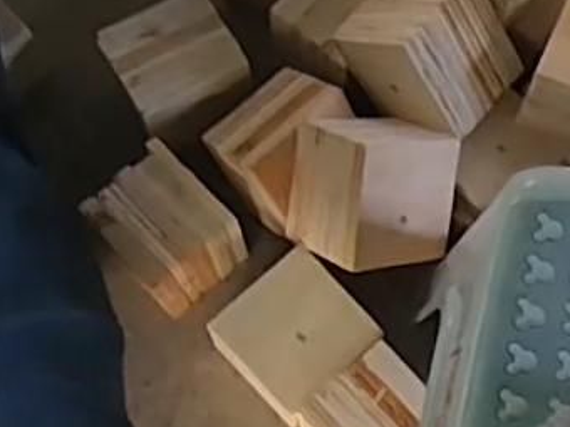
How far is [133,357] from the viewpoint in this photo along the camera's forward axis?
80.4 cm

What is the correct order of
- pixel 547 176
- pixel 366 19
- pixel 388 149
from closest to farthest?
pixel 547 176 → pixel 388 149 → pixel 366 19

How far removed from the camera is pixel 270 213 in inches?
30.43

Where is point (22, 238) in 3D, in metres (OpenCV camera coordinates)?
(-0.188, 0.019, 0.726)

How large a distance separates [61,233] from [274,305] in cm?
17.2

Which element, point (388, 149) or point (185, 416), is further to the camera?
point (185, 416)

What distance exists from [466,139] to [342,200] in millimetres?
117

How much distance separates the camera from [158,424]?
0.777 m

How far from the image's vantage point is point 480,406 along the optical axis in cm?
46.7

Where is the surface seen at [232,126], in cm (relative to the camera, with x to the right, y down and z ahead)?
(-4.2, -7.0, 79.5)

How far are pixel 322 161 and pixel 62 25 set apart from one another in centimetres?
39.8

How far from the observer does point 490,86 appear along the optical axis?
74.0 cm

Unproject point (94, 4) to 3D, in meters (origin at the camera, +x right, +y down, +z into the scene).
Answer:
(-0.187, -0.207, 1.007)

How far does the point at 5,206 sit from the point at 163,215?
0.365ft

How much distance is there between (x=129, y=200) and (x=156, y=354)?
134 mm

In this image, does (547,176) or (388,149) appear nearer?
(547,176)

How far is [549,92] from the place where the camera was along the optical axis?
708 mm

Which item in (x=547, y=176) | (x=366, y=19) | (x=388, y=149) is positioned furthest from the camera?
(x=366, y=19)

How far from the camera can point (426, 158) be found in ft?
2.327

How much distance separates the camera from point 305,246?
0.741 meters

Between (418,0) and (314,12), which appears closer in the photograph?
(418,0)

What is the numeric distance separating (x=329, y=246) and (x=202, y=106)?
6.62 inches

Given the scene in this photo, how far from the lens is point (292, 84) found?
0.792 meters
